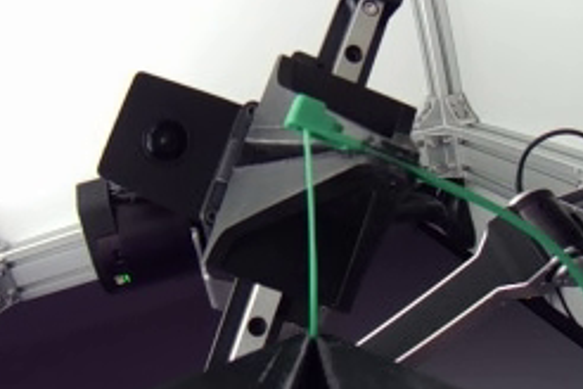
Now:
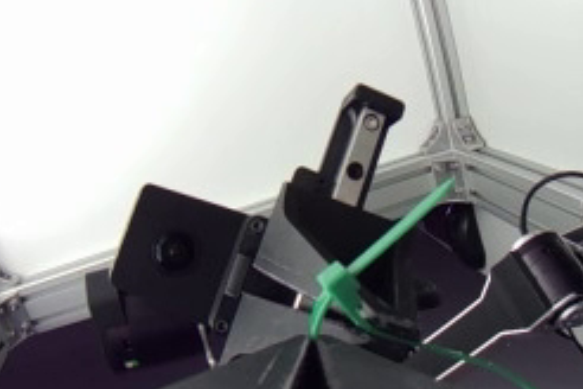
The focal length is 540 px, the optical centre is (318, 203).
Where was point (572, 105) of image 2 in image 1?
[566, 75]
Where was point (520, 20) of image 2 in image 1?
out of view
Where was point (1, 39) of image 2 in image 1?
out of view
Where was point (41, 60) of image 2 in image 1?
[38, 25]
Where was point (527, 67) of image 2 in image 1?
[521, 40]
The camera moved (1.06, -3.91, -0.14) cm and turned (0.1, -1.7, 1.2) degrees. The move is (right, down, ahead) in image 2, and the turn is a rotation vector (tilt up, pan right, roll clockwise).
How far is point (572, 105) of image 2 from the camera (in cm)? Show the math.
In image 1: (566, 75)
Lens distortion: too large to triangulate
Depth ≈ 52.7 cm
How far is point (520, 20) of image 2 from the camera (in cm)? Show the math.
In image 1: out of view, so can't triangulate
Depth ≈ 56.5 cm
